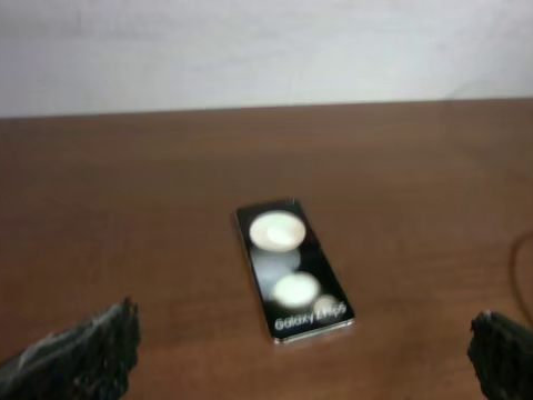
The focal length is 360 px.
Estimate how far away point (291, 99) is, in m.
0.625
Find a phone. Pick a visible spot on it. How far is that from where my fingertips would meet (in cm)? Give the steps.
Where the fingertips would meet: pixel (309, 328), depth ≈ 9.5 cm
Phone: pixel (308, 310), depth ≈ 29.7 cm
Ahead = object depth - fingertip depth = 29.7 - 9.5 = 20.2 cm
Right of the fingertips ≈ -0.3 cm
Down from the fingertips ≈ 5.7 cm
Distance = √(ahead² + right² + down²) = √(20.2² + (-0.3)² + 5.7²) = 21.0 cm
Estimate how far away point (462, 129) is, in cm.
59.1
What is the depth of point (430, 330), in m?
0.291
